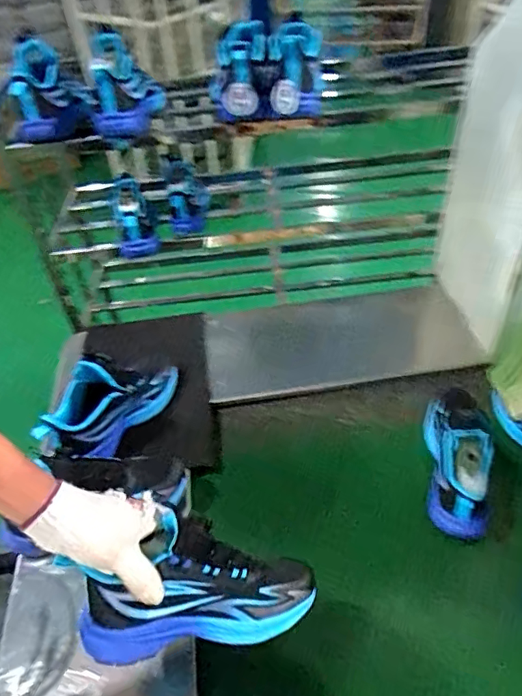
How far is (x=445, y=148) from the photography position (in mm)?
1147

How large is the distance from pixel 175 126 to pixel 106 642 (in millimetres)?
1113

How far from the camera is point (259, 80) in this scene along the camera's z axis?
0.923 meters

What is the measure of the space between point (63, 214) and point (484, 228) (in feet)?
3.079

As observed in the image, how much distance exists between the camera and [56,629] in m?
0.653

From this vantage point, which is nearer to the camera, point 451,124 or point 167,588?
point 167,588

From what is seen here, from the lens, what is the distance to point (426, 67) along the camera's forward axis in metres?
1.060

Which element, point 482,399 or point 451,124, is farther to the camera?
point 451,124

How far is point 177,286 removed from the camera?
1.380 m

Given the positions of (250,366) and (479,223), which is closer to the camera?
(250,366)

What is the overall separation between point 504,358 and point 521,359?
0.049 meters

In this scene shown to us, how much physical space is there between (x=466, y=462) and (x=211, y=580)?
37.1 cm

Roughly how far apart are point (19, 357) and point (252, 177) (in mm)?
1776

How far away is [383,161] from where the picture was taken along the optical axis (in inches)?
50.47

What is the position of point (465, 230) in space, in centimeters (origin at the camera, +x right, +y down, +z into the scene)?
(45.4, -26.1, 115.2)

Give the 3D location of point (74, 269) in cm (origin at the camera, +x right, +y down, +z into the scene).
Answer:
(-45.3, -19.2, 126.4)

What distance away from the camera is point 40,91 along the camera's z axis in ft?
2.881

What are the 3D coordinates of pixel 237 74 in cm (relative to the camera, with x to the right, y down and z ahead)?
(-4.0, -46.0, 87.5)

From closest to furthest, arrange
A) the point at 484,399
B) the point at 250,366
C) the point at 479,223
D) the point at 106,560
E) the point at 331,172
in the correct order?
the point at 106,560, the point at 484,399, the point at 250,366, the point at 479,223, the point at 331,172

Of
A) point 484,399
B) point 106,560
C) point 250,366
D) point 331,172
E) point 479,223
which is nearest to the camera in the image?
point 106,560

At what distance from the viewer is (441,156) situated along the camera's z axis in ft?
3.881

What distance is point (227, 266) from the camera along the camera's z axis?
1400mm

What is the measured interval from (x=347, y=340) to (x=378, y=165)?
0.505 meters
